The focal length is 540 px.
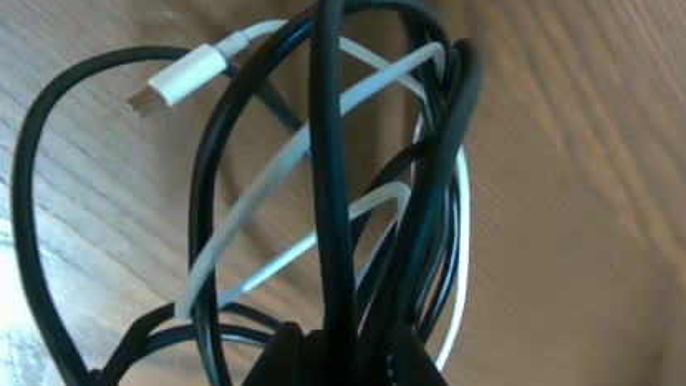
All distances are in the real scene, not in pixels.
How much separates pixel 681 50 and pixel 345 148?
8.57 inches

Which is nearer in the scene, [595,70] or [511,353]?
[595,70]

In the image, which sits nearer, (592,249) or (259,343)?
(259,343)

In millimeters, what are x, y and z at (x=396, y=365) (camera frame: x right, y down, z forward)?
(8, 25, 79)

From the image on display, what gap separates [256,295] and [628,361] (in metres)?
0.270

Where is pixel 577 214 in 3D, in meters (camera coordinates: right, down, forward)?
(0.134, 0.012, 0.306)

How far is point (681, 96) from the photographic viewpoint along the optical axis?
315 millimetres

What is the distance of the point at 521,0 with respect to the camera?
252mm

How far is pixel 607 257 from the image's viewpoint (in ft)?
1.070

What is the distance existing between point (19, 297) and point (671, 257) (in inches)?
14.50

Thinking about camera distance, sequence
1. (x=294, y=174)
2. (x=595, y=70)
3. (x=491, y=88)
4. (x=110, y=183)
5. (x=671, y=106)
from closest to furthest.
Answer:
(x=110, y=183) < (x=294, y=174) < (x=491, y=88) < (x=595, y=70) < (x=671, y=106)

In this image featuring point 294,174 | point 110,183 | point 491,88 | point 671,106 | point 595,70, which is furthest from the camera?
point 671,106

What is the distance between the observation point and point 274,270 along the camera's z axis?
239 mm

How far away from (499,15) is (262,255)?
15.6 centimetres

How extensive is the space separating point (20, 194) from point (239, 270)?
8.8 cm

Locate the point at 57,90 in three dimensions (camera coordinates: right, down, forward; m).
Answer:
(-0.099, -0.036, 0.185)

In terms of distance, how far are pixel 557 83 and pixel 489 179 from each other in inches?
2.43

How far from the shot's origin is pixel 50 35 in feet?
0.594

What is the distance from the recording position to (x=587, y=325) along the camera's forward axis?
336 millimetres

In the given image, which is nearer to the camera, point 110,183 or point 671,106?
point 110,183

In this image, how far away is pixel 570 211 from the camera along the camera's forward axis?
0.995 ft

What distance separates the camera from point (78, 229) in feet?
0.664

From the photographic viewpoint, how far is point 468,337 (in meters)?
0.297
